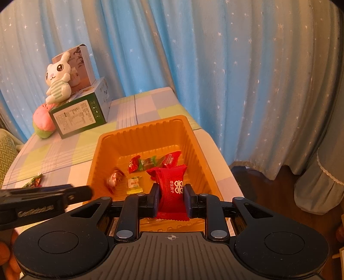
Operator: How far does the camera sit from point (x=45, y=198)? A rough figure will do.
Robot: About 0.10 metres
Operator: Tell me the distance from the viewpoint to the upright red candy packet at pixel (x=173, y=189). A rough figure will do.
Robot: About 0.14 metres
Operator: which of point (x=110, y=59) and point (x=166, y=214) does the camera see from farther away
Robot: Point (x=110, y=59)
